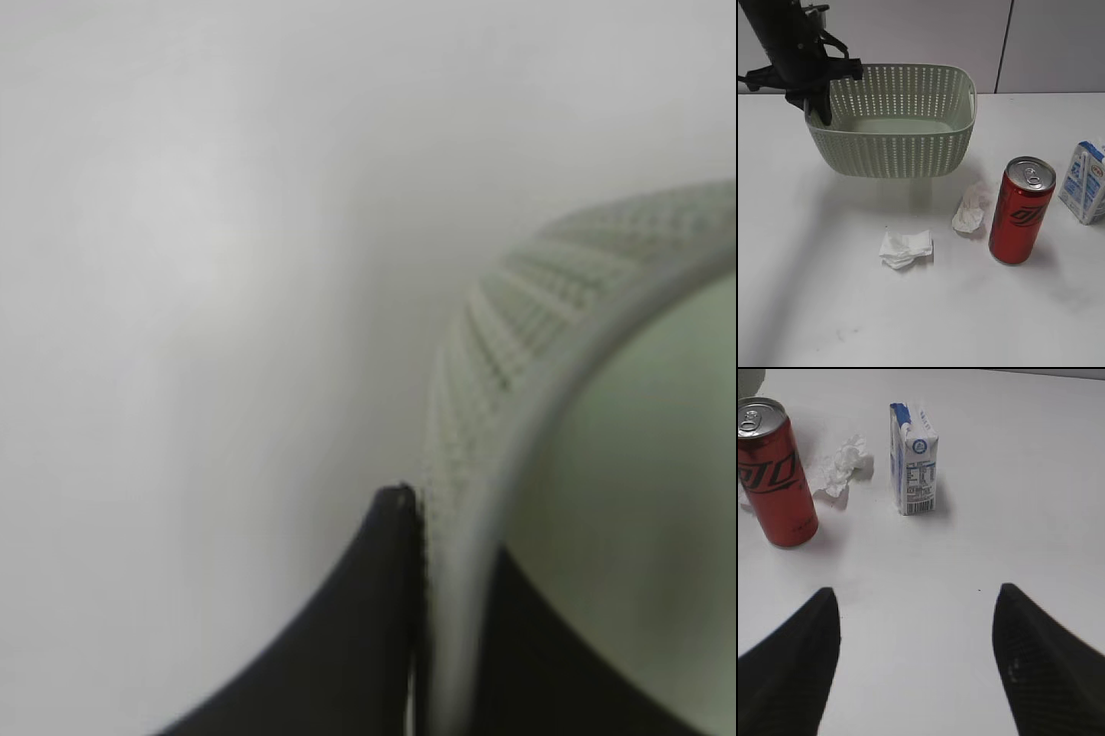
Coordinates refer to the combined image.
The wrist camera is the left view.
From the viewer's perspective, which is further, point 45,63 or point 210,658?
point 210,658

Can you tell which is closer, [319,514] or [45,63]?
[45,63]

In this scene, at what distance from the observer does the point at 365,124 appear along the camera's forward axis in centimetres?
23.3

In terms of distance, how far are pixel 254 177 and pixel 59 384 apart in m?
0.088

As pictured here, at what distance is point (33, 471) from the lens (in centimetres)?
24.6

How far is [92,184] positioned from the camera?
9.01 inches

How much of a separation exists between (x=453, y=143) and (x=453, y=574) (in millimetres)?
176

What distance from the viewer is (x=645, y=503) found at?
0.593 ft

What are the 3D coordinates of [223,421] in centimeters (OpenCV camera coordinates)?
(-4.7, 1.7, 24.9)

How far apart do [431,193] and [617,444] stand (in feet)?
0.341

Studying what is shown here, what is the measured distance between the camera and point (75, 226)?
0.758 ft

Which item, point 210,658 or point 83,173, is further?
point 210,658

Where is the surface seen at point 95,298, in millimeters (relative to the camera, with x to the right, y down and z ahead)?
(-83, -22, 236)

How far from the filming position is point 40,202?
228mm

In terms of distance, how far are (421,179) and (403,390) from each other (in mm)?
70

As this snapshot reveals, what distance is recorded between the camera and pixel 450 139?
23.7 centimetres

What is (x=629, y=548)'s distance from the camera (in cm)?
18.2
